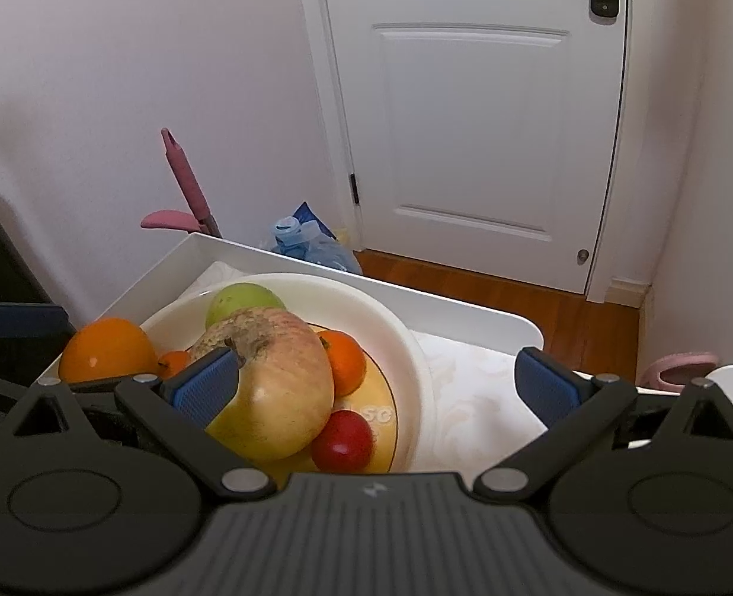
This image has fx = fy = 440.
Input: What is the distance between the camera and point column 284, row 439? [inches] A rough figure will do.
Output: about 7 inches
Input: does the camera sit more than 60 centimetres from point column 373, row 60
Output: yep
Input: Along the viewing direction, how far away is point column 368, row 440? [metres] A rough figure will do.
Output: about 0.21 metres
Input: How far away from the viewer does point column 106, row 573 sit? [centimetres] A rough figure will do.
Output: about 4 centimetres
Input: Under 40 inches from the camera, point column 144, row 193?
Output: yep
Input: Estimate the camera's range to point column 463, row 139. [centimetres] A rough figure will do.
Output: about 110 centimetres
